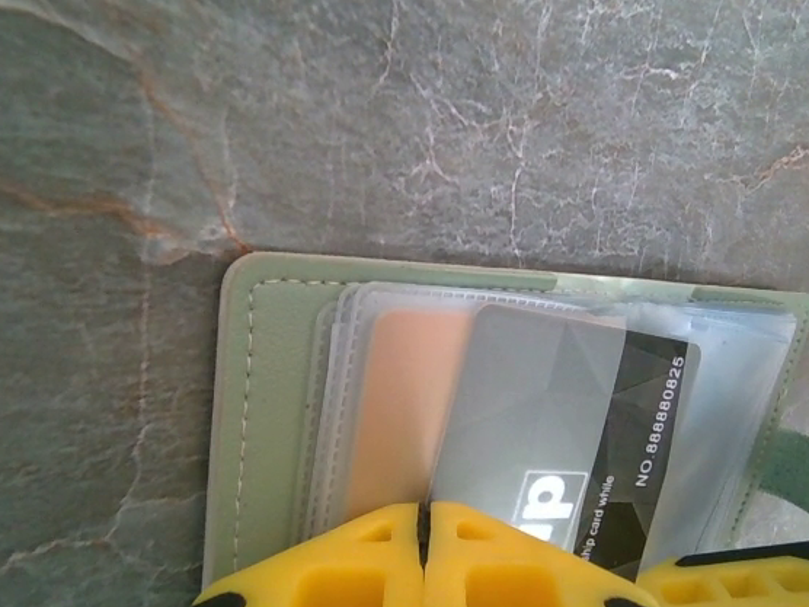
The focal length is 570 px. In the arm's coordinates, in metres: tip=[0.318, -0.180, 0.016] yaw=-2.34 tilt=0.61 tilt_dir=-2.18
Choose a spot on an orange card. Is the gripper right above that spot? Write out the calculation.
Orange card: pixel (400, 408)
Where the gripper would land: (393, 504)
Error right in the image: about 0.000 m
Error up in the image: about 0.020 m
Image right, in the arm's axes = (cos(yaw), sin(yaw)) = (cos(-2.34), sin(-2.34)) = (-0.696, -0.718)
Image up, in the arm's axes = (-sin(yaw), cos(yaw)) = (0.718, -0.696)
Move = error right * image right + error up * image up = 0.000 * (-0.696, -0.718) + 0.020 * (0.718, -0.696) = (0.014, -0.014) m
New position = tip + move = (0.318, -0.180) + (0.014, -0.014) = (0.332, -0.194) m
Distance to move = sqrt(0.014^2 + (-0.014)^2) = 0.01980 m
Lined up (within 0.02 m)? 0.01980 < 0.02, so yes
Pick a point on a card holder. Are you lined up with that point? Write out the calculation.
Card holder: pixel (269, 393)
Where the gripper would land: (393, 504)
Error right in the image: about -0.020 m
Error up in the image: about 0.028 m
Image right, in the arm's axes = (cos(yaw), sin(yaw)) = (cos(-2.34), sin(-2.34)) = (-0.696, -0.718)
Image up, in the arm's axes = (-sin(yaw), cos(yaw)) = (0.718, -0.696)
Move = error right * image right + error up * image up = -0.020 * (-0.696, -0.718) + 0.028 * (0.718, -0.696) = (0.034, -0.005) m
New position = tip + move = (0.318, -0.180) + (0.034, -0.005) = (0.352, -0.185) m
Distance to move = sqrt(0.034^2 + (-0.005)^2) = 0.034 m
Lined up (within 0.02 m)? 0.034 >= 0.02, so no
